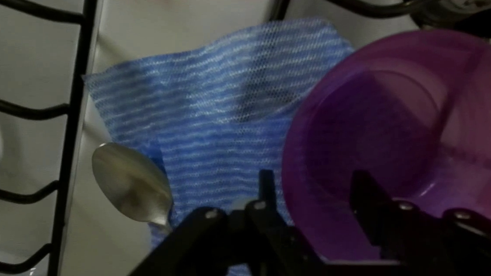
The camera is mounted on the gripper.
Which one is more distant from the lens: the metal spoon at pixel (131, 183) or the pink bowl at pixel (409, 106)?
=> The metal spoon.
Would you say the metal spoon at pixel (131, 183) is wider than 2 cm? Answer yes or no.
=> Yes.
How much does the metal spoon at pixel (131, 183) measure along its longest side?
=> ~7 cm.
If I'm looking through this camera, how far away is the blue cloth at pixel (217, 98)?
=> ~20 cm.
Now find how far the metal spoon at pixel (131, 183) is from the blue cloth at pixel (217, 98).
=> ~8 cm.
